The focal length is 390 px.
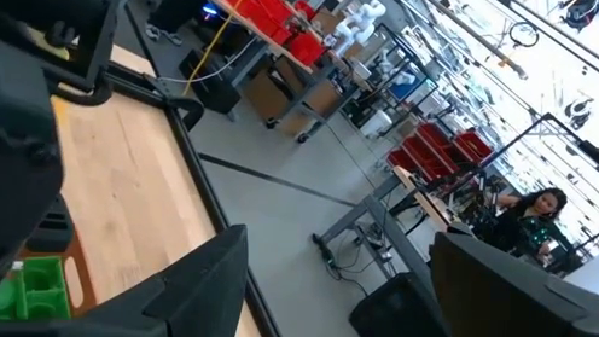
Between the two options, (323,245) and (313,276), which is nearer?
(313,276)

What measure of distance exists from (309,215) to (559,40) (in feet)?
9.451

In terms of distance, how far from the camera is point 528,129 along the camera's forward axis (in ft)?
11.730

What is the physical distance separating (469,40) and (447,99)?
72.0cm

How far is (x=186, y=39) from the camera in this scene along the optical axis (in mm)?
3756

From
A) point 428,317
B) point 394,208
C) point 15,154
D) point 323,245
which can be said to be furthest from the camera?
point 394,208

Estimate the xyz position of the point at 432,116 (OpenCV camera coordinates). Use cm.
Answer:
(155.2, -60.3, 455.6)

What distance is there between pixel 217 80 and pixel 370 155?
7.219 feet

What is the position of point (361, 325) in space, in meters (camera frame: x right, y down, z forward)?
(0.397, 1.002, 2.482)

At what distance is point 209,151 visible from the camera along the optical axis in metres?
2.707

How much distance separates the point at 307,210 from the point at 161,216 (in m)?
2.718

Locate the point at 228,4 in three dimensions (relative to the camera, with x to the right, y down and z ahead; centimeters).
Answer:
(-49.0, -113.9, 271.5)

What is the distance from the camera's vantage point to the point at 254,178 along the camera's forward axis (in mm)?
2945

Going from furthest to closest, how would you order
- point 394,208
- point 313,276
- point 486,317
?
point 394,208
point 313,276
point 486,317

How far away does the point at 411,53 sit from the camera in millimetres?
4592

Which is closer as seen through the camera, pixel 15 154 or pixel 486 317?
pixel 486 317

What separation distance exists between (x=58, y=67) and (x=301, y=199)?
3.128 metres

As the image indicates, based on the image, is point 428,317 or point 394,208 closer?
point 428,317

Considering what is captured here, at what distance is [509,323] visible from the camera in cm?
7.1

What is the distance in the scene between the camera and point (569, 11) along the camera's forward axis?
12.348 ft

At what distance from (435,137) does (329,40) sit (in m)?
1.522

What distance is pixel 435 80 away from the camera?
4.607 m

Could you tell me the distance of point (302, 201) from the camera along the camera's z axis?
3.313 metres
